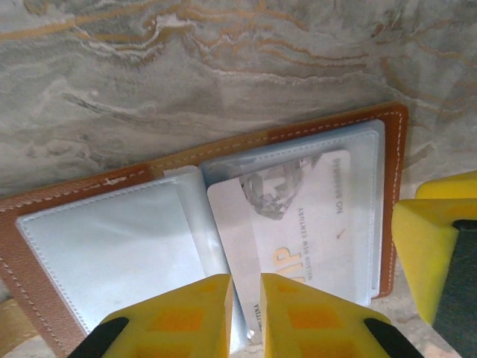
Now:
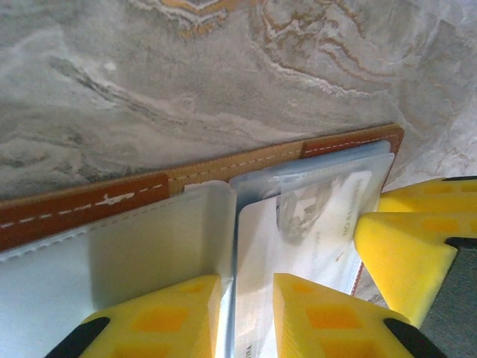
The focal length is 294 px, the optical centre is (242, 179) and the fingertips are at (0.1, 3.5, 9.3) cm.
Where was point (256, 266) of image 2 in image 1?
[237, 234]
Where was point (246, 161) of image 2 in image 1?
[212, 149]
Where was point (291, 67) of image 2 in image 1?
[232, 70]
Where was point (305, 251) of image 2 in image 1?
[289, 225]
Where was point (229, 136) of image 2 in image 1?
[191, 128]
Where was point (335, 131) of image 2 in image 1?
[304, 116]
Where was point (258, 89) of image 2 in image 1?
[206, 91]
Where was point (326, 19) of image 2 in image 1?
[256, 27]
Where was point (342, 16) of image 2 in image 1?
[273, 20]
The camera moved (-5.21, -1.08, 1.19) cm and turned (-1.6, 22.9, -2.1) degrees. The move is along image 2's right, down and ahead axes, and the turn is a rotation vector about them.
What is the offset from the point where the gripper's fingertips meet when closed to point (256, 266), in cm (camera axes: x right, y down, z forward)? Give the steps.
Same point in image 1: (237, 234)
Lens distortion: small
Corrected for the turn = (237, 234) rotated by (1.6, -22.9, 2.1) degrees = (110, 228)
Disparity in x = 110 - 256 = -146 px
Pixels from centre = 110 - 242 = -132 px
Depth = (focal length * move right - pixels from centre * move ahead) / disparity = (294 * (-5.21) - (-132) * 1.19) / (-146) = (-1531.74 - (-157.08)) / (-146) = -1374.66 / (-146) = 9.4 cm
Right of the camera = (x - centre x) * depth / focal length = (256 - 242) * 9.4 / 294 = 0.4 cm
Down from the camera = (y - centre y) * depth / focal length = (266 - 179) * 9.4 / 294 = 2.8 cm
Offset = (right, down, depth) - fingertips = (0.4, 2.8, 9.4) - (0.1, 3.5, 9.3) = (0.3, -0.7, 0.1) cm
Between the fingers? yes
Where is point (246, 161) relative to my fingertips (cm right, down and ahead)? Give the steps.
Same point in image 1: (212, 149)
Lens distortion: small
Corrected for the turn = (212, 149) rotated by (1.6, -22.9, 2.1) degrees = (82, 132)
Disparity in x = 82 - 246 = -164 px
Pixels from centre = 82 - 242 = -160 px
Depth = (focal length * move right - pixels from centre * move ahead) / disparity = (294 * (-5.21) - (-160) * 1.19) / (-164) = (-1531.74 - (-190.4)) / (-164) = -1341.34 / (-164) = 8.2 cm
Right of the camera = (x - centre x) * depth / focal length = (246 - 242) * 8.2 / 294 = 0.1 cm
Down from the camera = (y - centre y) * depth / focal length = (161 - 179) * 8.2 / 294 = -0.5 cm
Offset = (right, down, depth) - fingertips = (0.1, -0.5, 8.2) - (0.1, 3.5, 9.3) = (0.0, -4.0, -1.1) cm
Between the fingers? no
